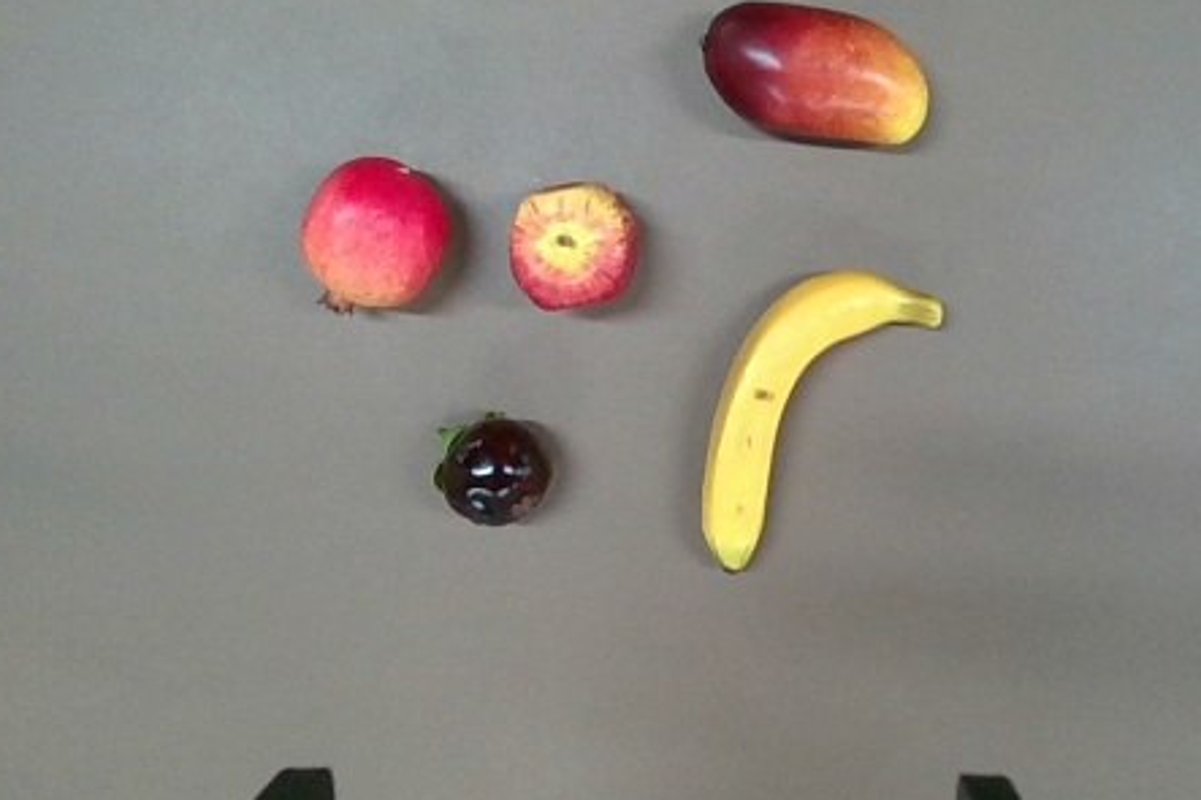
After turning the printed photo 180 degrees, which side of the small dark round fruit at (x=494, y=473) is the curved yellow banana on, left or right? Return JSON.
=> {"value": "left"}
If the screen darkens row by row starting at the top, which of the curved yellow banana or the small dark round fruit at (x=494, y=473) goes dark first? Return JSON.
=> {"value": "the curved yellow banana"}
Is a small rightward camera yaw a good way to centre the curved yellow banana? Return JSON.
=> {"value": "yes"}
